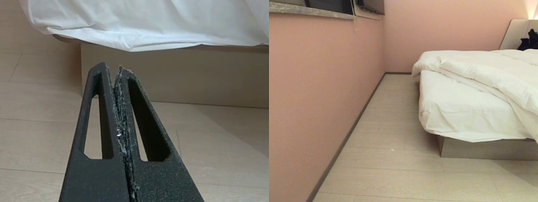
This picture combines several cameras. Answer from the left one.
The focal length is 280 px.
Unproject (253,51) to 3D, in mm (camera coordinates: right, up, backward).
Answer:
(319, 137, -805)

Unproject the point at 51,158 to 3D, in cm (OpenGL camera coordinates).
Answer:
(-25.3, -17.5, -82.4)

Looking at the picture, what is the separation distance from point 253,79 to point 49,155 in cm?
70.6

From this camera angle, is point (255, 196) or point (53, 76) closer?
point (255, 196)

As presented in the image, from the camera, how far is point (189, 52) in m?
0.89

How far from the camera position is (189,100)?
3.443 feet

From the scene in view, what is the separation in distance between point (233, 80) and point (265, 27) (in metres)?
0.32

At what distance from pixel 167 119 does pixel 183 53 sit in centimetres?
23.6

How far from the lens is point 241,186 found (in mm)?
854

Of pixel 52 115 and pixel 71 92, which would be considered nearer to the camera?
pixel 52 115

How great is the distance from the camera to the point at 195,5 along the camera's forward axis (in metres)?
0.73

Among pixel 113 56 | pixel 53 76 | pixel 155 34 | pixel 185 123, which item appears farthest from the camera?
pixel 53 76

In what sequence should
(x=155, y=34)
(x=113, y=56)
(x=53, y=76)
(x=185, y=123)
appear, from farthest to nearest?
1. (x=53, y=76)
2. (x=185, y=123)
3. (x=113, y=56)
4. (x=155, y=34)

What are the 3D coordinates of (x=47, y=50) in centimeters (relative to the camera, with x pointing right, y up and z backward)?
(-39.4, 22.9, -120.9)

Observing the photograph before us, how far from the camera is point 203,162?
89.1 cm

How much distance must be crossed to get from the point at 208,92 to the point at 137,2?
0.45 m

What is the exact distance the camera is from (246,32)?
2.537ft

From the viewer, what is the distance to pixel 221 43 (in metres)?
0.78

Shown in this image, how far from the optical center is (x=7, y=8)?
1.45m

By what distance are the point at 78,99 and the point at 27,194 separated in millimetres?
384

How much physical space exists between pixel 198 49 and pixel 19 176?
2.061ft

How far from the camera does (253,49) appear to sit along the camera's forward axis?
80.5cm
